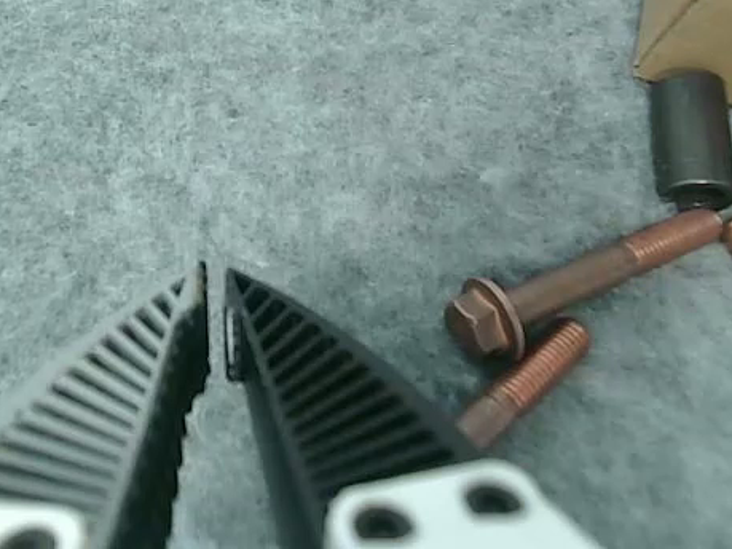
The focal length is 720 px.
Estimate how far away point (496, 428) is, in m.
0.15
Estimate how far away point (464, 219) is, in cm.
17.3
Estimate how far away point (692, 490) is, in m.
0.15
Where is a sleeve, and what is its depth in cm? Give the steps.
Position in the image: (691, 139)
Opposite edges: (685, 72), (698, 207)
Size in pixels = √((698 − 685)² + (207 − 72)²) = 136 px
True size ≈ 3.4 cm
Distance = focal length × true size / size in pixels = 720 × 3.4 / 136 = 18.0 cm
